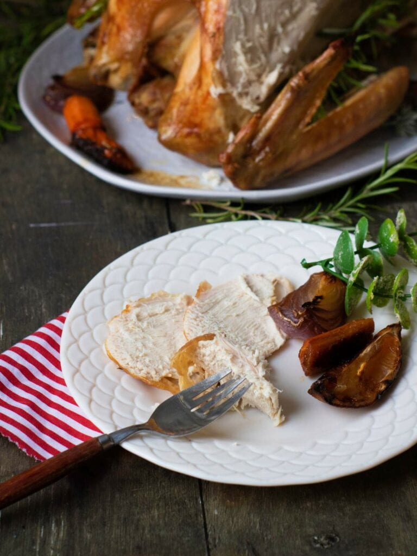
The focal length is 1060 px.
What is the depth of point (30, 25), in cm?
116.2
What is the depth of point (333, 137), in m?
0.891
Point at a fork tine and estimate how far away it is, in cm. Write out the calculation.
Pixel: (212, 393)
Edge pixels: (190, 406), (238, 378)
Apparent span = √((238 − 190)² + (406 − 378)²) = 56 px
Actual span ≈ 3.4 cm
Depth = focal length × actual span ÷ apparent span = 1060 × 3.4 ÷ 56 = 64.4 cm
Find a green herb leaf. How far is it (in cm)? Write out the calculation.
Pixel: (353, 285)
Edge pixels: (346, 314), (365, 257)
Apparent span = √((365 − 346)² + (314 − 257)²) = 60 px
Actual span ≈ 3.9 cm
Depth = focal length × actual span ÷ apparent span = 1060 × 3.9 ÷ 60 = 68.9 cm
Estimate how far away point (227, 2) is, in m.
0.847
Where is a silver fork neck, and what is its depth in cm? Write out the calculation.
Pixel: (120, 435)
Edge pixels: (100, 443), (147, 424)
Apparent span = √((147 − 100)² + (443 − 424)²) = 51 px
Actual span ≈ 3.0 cm
Depth = focal length × actual span ÷ apparent span = 1060 × 3.0 ÷ 51 = 62.4 cm
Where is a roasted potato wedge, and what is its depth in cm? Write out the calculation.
Pixel: (363, 373)
Edge pixels: (325, 402), (399, 343)
Apparent span = √((399 − 325)² + (402 − 343)²) = 95 px
Actual span ≈ 5.8 cm
Depth = focal length × actual span ÷ apparent span = 1060 × 5.8 ÷ 95 = 64.7 cm
